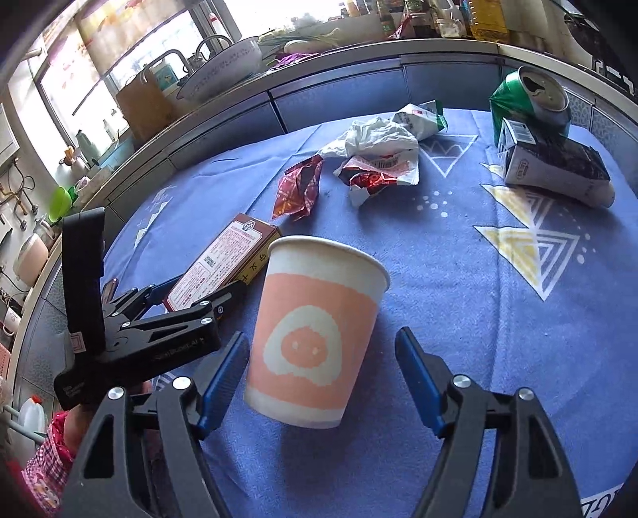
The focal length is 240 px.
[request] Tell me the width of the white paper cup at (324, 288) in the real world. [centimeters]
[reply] Looks like 5.5 cm.
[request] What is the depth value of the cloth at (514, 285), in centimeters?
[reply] Estimated at 12.6 cm.
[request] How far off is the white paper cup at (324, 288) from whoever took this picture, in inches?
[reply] Around 4.1 in.
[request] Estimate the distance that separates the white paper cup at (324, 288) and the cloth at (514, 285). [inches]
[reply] Roughly 5.1 in.
